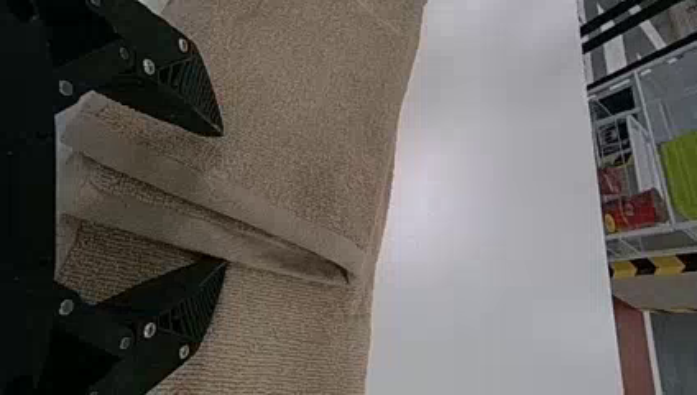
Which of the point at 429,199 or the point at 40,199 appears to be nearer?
the point at 40,199

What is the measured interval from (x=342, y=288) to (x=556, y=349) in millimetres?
251

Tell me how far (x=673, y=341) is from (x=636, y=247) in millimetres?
1962

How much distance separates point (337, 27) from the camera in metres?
0.265

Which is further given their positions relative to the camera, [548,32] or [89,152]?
[548,32]

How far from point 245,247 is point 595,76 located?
160.46 inches

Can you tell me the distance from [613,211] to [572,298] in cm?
132.1

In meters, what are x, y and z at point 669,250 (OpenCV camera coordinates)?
(1.261, 0.219, 1.412)

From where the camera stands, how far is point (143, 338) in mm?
127

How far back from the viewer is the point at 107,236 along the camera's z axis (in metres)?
0.171

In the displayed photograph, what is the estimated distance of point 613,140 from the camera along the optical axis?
214.6 centimetres

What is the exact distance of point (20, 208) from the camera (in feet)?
0.288

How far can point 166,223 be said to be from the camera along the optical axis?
0.180 m

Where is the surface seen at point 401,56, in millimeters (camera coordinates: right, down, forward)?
(40, -117, 299)

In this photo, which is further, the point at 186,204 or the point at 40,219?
the point at 186,204

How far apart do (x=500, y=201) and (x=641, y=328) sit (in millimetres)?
2884

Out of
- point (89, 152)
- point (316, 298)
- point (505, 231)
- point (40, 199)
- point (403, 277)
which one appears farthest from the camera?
point (505, 231)

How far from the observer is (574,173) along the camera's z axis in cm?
47.6

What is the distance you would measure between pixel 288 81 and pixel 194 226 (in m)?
0.113

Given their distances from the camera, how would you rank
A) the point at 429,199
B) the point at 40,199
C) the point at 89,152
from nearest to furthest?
the point at 40,199 → the point at 89,152 → the point at 429,199

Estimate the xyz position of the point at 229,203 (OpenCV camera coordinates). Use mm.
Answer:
(-68, 4, 194)

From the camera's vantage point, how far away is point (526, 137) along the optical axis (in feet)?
1.401

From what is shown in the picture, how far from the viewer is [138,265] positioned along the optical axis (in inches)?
6.89
